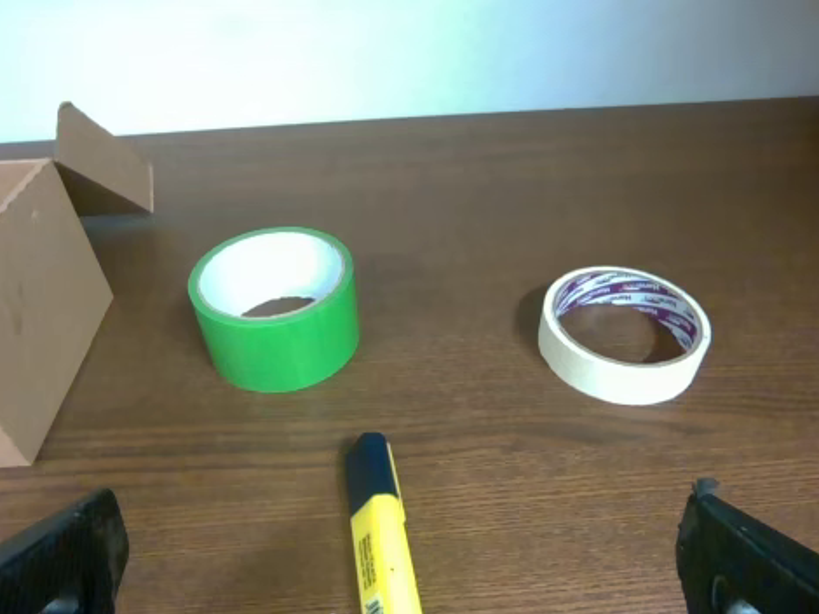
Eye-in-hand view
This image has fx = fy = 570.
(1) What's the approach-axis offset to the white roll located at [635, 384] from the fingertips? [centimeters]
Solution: About 17.9 cm
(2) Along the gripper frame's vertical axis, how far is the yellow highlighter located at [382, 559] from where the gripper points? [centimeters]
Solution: Down: 10.8 cm
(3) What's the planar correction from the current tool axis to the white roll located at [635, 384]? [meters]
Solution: Right: 0.119 m and down: 0.084 m
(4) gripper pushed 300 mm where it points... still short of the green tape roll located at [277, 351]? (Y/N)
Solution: N
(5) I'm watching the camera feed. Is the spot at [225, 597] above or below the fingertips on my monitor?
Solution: Below
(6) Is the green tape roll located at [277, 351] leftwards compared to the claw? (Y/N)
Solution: Y
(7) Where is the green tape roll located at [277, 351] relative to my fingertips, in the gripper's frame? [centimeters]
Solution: Left: 6.5 cm, down: 6.8 cm and forward: 18.3 cm
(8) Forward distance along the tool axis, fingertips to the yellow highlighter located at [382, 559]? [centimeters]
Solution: About 8.8 cm
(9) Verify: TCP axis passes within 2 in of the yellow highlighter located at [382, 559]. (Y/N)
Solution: N
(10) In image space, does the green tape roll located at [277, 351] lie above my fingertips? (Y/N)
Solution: Y
